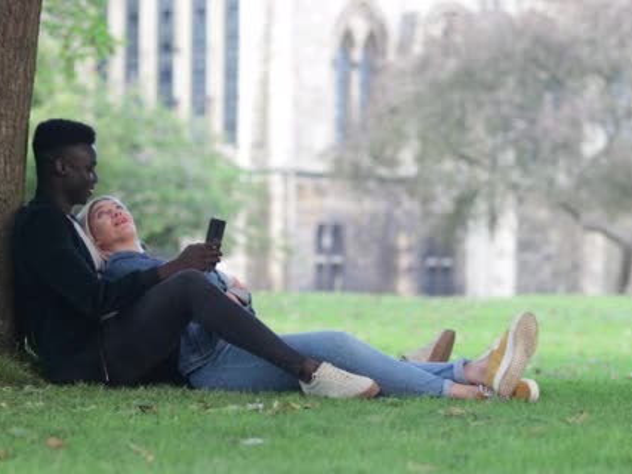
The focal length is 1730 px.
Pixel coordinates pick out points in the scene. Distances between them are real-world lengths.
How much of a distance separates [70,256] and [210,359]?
3.07 feet

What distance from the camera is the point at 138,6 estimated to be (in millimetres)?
51826

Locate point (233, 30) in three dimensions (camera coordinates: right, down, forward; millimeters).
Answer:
(-2414, -6014, 50207)

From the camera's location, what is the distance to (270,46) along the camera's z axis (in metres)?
49.7

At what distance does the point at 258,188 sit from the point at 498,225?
6.88 meters

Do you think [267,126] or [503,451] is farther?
[267,126]

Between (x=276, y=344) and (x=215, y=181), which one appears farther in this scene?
(x=215, y=181)

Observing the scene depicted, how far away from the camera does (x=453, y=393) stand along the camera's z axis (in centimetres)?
879

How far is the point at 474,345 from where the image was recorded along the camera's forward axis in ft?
58.0

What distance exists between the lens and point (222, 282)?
30.9 ft

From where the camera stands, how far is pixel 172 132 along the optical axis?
45.5 m

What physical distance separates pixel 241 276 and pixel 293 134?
14.8ft

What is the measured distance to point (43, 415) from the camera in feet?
26.1

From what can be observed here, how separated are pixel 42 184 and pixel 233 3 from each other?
41559 mm

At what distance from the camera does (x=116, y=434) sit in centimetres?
725

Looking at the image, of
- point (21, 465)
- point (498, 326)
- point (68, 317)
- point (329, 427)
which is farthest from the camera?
point (498, 326)

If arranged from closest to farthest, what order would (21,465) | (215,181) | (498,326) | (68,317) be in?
(21,465) → (68,317) → (498,326) → (215,181)

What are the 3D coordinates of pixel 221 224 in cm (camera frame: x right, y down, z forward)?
(-48, -6, 867)

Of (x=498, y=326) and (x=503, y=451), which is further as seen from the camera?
(x=498, y=326)

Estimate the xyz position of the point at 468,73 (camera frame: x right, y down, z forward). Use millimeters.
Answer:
(3691, -3961, 41880)

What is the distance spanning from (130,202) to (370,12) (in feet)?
38.9

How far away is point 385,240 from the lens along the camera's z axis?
170 feet

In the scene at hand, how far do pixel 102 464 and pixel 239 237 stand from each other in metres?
41.2
